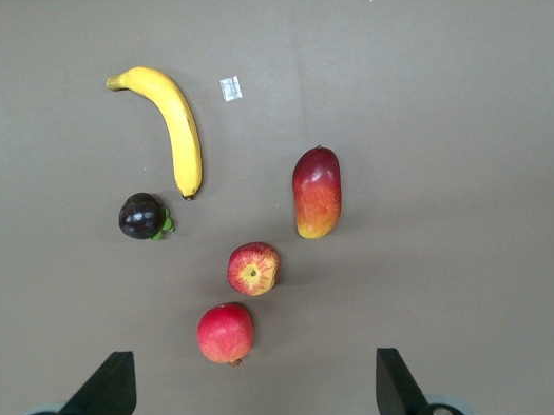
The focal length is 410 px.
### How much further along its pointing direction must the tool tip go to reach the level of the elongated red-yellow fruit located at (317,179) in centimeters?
34.6 centimetres.

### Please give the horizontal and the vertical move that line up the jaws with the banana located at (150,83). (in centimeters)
Left by 16.1 centimetres and up by 18.5 centimetres.

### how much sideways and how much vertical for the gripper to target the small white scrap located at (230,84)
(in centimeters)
Left by 6.1 centimetres and up by 18.8 centimetres.

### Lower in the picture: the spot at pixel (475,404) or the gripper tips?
The spot at pixel (475,404).

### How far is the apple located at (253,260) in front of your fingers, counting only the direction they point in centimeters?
36.3 centimetres.

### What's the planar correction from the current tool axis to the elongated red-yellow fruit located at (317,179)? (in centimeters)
Right by 5.0 centimetres and up by 6.3 centimetres.

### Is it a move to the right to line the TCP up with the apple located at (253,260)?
No.

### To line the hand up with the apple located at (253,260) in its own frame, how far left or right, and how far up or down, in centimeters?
Left by 2.9 centimetres and down by 4.2 centimetres.

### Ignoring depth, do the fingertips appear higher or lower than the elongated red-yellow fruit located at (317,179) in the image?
Lower.

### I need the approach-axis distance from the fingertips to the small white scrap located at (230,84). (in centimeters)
39.7 centimetres.

